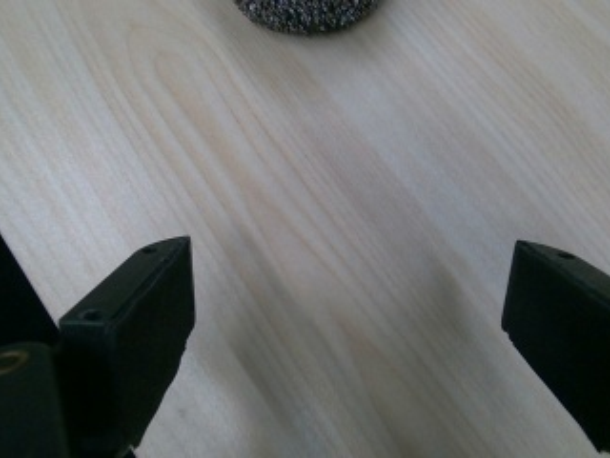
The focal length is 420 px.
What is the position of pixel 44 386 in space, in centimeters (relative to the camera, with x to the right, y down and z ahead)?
(-3.4, 2.1, 5.4)

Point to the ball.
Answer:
(307, 12)

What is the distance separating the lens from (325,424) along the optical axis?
11.6 centimetres

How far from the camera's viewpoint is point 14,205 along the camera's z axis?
0.129 m

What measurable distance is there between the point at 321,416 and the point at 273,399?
1.4 cm

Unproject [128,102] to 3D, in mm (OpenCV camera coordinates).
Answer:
(-56, -41, 133)

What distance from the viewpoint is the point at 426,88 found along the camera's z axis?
0.424 feet

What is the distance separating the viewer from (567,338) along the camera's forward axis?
0.243 ft

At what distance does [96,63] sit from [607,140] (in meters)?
0.163

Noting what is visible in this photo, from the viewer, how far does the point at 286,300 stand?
0.398 ft

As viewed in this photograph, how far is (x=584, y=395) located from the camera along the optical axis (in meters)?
0.070

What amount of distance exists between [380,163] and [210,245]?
5.7cm

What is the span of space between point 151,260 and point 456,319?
0.085 metres

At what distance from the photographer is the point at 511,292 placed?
0.091 meters

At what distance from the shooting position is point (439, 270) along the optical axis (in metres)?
0.121
